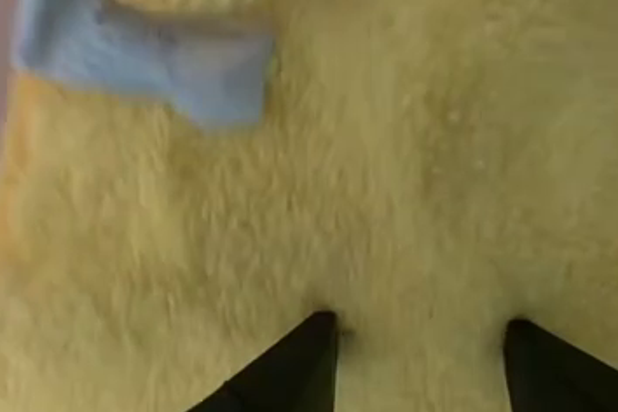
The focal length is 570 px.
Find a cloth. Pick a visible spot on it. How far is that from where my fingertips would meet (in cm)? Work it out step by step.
Where the fingertips would meet: at (425, 338), depth ≈ 10.9 cm
Cloth: at (93, 46), depth ≈ 9.7 cm
Forward = object depth - fingertip depth = 9.7 - 10.9 = -1.2 cm
Right of the fingertips ≈ -5.9 cm
Down from the fingertips ≈ -5.2 cm
Straight-line distance = √(forward² + right² + down²) = √((-1.2)² + (-5.9)² + (-5.2)²) = 8.0 cm
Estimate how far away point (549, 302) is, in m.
0.109
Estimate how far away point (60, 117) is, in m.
0.103
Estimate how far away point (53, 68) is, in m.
0.099
